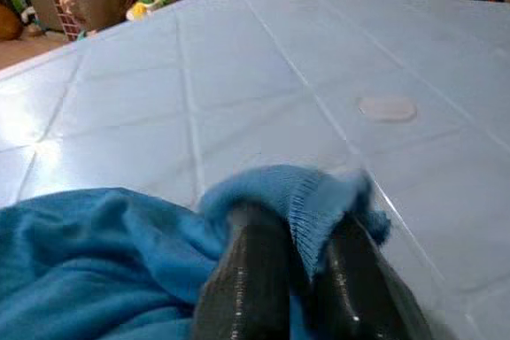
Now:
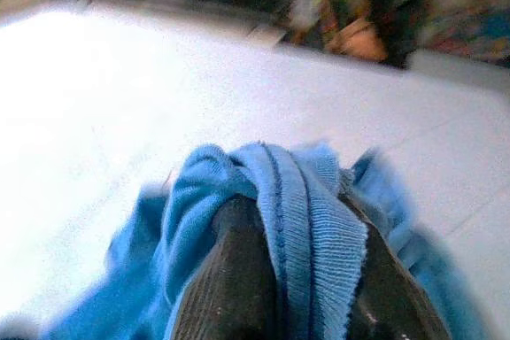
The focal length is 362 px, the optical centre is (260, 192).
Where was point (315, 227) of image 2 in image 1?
moved
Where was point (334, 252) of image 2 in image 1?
moved
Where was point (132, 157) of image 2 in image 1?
[327, 78]
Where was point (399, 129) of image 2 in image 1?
out of view
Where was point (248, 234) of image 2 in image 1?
on the gripper
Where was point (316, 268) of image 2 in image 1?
moved
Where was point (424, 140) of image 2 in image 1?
out of view
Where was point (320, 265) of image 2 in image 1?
moved
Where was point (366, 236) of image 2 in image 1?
on the gripper
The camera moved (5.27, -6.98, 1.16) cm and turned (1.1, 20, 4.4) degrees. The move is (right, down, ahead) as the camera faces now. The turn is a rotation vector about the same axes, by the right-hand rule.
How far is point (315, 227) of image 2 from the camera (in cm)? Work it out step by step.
In image 1: it moved, so can't triangulate
Estimated depth ≈ 6.9 cm
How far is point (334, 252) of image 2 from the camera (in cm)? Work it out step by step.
In image 1: it moved, so can't triangulate
Estimated depth ≈ 6.5 cm
